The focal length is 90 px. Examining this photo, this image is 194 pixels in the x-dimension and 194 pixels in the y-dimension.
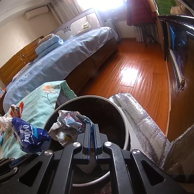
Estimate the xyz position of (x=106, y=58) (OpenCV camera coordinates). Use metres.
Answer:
(0.136, -0.563, 1.243)

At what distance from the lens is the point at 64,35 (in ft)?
5.926

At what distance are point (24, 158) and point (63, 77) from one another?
70.9 cm

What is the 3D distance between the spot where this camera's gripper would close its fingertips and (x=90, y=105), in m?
0.109

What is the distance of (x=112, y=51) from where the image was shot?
1378 millimetres

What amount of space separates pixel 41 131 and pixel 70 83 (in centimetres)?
74.7

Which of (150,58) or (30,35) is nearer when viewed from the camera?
(150,58)

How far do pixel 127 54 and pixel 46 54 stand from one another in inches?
56.52

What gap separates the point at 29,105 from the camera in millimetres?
273

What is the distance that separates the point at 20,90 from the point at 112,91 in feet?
2.578

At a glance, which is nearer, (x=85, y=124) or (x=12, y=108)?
(x=85, y=124)

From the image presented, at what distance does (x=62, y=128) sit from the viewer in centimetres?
11.7

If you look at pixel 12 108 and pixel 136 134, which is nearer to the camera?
pixel 12 108

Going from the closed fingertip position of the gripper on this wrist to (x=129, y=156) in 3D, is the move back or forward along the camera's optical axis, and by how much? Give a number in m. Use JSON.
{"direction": "back", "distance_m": 0.062}

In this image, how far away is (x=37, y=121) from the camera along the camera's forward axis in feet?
0.674

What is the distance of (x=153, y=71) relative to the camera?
2.895ft

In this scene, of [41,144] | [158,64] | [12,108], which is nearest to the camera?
[41,144]

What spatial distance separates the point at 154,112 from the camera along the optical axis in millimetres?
587

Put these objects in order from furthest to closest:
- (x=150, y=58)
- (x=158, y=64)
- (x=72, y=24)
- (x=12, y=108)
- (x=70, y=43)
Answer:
(x=72, y=24)
(x=150, y=58)
(x=158, y=64)
(x=70, y=43)
(x=12, y=108)

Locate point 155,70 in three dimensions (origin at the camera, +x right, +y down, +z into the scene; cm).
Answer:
(68.5, -32.2, 89.4)

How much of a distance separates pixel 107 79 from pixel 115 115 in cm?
87.3

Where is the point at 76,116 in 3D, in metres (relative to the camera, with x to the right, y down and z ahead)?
(-0.031, 0.029, 0.133)

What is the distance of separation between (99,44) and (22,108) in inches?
42.96

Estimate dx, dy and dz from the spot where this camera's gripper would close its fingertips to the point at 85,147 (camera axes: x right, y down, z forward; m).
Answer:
(-0.002, 0.001, -0.052)

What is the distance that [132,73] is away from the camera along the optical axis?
0.966 metres

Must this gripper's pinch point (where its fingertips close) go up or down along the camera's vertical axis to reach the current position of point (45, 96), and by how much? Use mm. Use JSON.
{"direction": "up", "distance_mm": 49}
